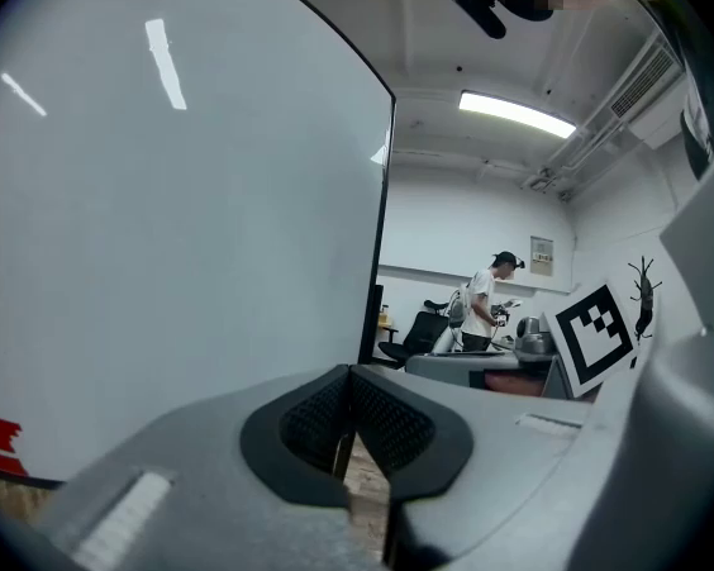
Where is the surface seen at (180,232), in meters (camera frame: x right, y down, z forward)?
(-0.192, -0.056, 0.156)

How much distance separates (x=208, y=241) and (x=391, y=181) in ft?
10.44

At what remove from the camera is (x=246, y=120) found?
0.18 meters

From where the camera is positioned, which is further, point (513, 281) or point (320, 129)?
point (513, 281)

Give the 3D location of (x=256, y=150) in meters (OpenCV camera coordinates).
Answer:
(-0.135, -0.182, 0.202)

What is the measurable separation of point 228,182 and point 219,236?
0.07 m

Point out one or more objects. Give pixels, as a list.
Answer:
- person [485,310]

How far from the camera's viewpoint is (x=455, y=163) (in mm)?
2450

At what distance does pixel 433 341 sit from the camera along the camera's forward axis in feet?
7.79

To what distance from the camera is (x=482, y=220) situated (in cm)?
257.8

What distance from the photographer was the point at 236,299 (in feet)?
0.72

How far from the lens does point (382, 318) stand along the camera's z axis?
8.495ft

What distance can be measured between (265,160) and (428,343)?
255.9cm

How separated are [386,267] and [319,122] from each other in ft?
8.66

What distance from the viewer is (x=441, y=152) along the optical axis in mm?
2297

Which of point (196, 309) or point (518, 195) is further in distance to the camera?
point (518, 195)

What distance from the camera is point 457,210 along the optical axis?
2645mm

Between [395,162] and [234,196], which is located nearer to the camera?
[234,196]
